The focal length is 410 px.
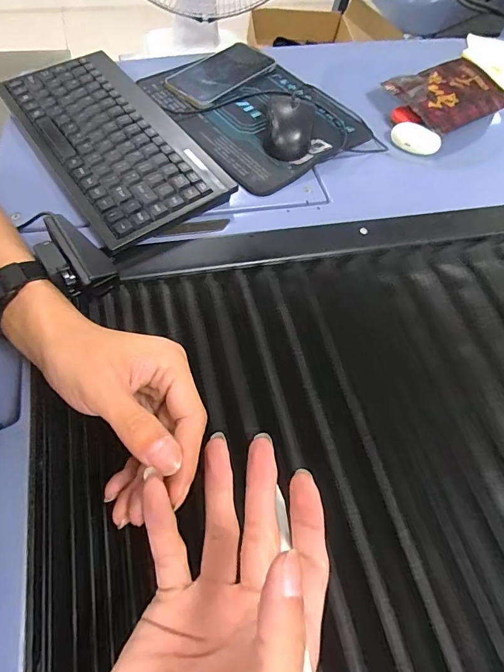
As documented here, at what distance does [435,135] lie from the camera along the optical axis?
54.4 centimetres

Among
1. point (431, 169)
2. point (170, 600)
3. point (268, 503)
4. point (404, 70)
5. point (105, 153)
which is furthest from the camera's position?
point (404, 70)

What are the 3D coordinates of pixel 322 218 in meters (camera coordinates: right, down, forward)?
(0.074, -0.129, 0.433)

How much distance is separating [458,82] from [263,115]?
305 millimetres

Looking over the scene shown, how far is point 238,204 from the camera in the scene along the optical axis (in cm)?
41.8

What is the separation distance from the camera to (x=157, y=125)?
16.23 inches

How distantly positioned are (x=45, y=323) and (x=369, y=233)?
33.2cm

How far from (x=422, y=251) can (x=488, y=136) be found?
25.7cm

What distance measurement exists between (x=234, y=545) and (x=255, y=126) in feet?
1.450

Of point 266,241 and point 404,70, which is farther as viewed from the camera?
point 404,70

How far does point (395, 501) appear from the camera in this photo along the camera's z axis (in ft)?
1.129

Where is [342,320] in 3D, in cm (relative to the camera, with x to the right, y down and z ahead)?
(8.2, -1.8, 39.5)

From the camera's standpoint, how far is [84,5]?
193.5 cm

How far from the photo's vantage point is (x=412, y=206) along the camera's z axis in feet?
1.513

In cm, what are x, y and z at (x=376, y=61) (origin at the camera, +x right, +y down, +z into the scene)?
(18.8, -41.7, 58.5)

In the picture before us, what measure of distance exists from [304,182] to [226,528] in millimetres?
352

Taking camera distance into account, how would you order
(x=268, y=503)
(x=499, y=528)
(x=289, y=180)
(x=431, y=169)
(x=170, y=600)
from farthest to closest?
(x=431, y=169) → (x=289, y=180) → (x=499, y=528) → (x=268, y=503) → (x=170, y=600)

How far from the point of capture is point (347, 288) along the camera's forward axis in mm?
409

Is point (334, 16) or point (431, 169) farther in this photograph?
point (334, 16)

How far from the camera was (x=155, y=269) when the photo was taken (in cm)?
36.8

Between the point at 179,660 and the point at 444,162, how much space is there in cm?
56.9

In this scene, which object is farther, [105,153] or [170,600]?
[105,153]

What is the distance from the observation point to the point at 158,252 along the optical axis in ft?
1.234
